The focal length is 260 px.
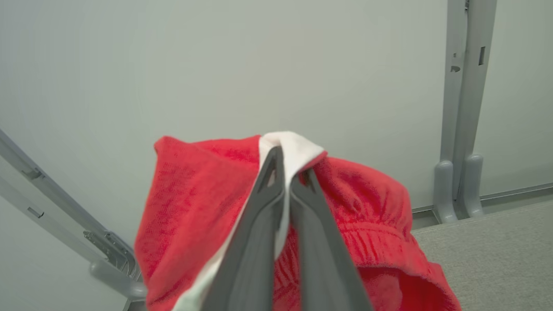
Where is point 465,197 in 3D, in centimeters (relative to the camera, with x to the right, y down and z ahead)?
(46.4, 10.3, 61.1)

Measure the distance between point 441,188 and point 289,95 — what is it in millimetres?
442

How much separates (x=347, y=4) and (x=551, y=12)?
35.1 centimetres

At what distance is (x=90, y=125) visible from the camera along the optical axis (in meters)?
0.540

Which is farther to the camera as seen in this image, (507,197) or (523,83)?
(507,197)

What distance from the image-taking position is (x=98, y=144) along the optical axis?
1.873ft

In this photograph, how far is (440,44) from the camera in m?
0.423

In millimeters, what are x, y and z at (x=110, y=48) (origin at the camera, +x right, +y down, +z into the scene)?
(-300, -192, 439)

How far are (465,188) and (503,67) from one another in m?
0.295

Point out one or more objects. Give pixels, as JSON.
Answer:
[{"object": "garment", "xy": [185, 222]}]

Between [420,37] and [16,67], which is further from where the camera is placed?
[16,67]

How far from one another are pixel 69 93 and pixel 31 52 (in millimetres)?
91

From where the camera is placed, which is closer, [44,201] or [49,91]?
[49,91]

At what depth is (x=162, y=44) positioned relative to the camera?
43.5cm

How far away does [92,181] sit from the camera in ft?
2.111

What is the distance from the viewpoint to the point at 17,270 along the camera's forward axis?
0.536 m

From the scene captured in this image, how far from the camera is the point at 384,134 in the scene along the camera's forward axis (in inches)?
21.04

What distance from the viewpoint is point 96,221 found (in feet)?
2.422
